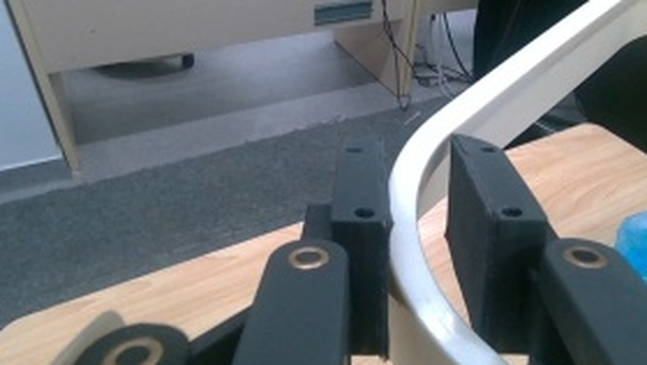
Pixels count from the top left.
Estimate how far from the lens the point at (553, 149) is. Approx. 68.9 cm
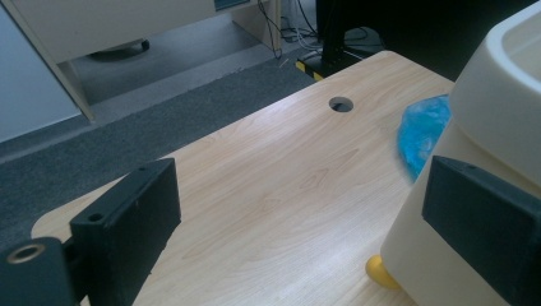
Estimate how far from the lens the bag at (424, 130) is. Approx. 44.0 cm
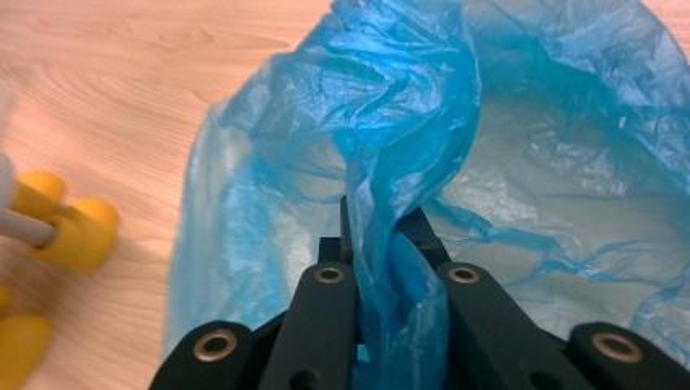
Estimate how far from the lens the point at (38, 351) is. Approx. 19.2 cm
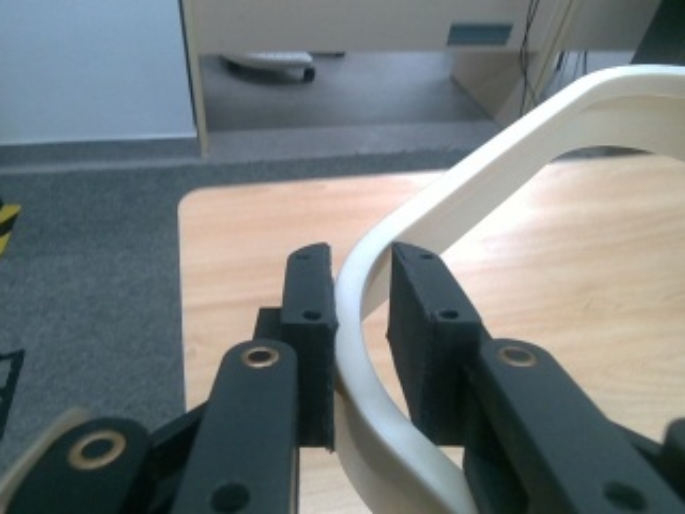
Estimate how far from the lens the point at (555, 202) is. Approx. 44.9 cm
